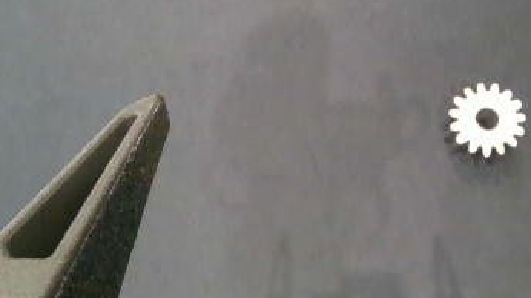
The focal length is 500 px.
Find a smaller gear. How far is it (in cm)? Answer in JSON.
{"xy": [485, 117], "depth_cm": 34.1}
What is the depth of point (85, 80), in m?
0.384
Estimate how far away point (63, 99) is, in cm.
38.1
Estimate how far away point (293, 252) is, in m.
0.344
